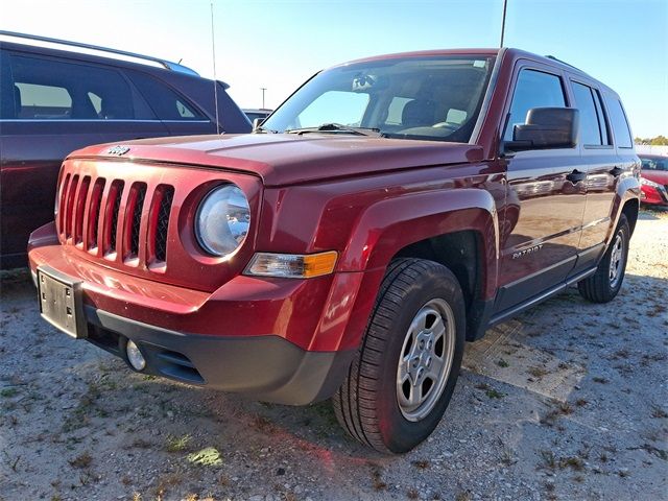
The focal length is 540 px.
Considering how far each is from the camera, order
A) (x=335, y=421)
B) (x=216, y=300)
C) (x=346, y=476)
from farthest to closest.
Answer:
(x=335, y=421) → (x=346, y=476) → (x=216, y=300)

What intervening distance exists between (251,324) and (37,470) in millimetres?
1212

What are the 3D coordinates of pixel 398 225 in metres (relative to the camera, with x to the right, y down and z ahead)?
(0.25, -0.09, 2.09)

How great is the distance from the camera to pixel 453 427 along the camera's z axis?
8.87ft

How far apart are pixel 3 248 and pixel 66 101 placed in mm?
1294

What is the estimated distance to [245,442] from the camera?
8.08 ft

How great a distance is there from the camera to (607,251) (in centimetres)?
482

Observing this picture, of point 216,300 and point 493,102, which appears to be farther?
point 493,102

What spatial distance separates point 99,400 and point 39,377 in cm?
49

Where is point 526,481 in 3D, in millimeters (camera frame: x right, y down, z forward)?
(820, 985, 2303)

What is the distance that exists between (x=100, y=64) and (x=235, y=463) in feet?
11.9

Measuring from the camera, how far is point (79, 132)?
416cm

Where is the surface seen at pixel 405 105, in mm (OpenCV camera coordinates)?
(407, -823, 3078)

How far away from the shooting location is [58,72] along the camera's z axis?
14.2 ft

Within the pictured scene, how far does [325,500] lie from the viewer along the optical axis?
2111 mm

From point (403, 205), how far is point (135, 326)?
1.10 meters

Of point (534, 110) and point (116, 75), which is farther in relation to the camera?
point (116, 75)

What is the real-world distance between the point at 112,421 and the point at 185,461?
528mm

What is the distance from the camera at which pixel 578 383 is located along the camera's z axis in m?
3.28

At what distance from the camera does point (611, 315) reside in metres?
4.66

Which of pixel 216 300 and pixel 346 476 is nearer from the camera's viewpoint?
pixel 216 300

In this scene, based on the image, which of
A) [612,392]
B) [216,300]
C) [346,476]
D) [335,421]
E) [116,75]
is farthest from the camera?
[116,75]

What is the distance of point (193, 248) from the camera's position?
1944 mm
